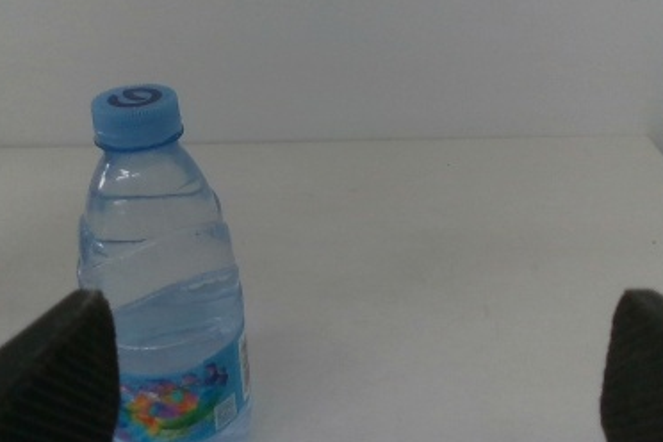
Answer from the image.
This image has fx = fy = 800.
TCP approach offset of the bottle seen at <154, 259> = 170 millimetres.
